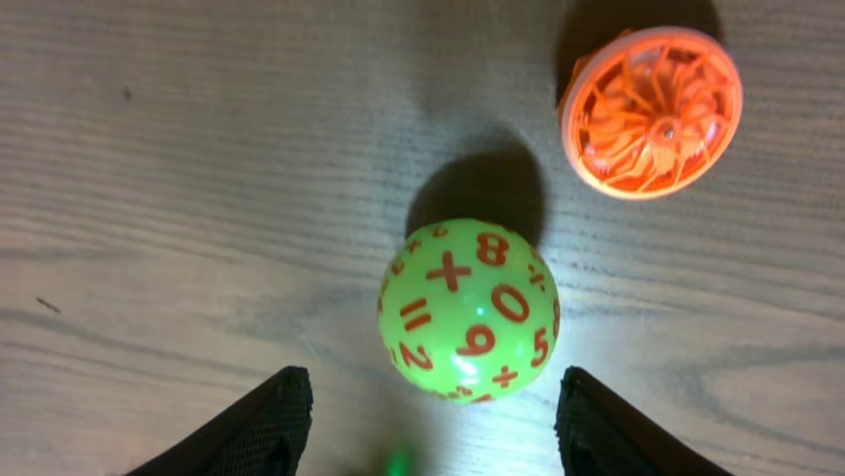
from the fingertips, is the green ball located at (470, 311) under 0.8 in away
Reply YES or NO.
NO
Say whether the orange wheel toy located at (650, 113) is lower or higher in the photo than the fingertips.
higher
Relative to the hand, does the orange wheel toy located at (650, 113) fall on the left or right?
right
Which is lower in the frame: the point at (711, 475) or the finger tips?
the point at (711, 475)
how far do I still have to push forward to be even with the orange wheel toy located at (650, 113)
2.3 in
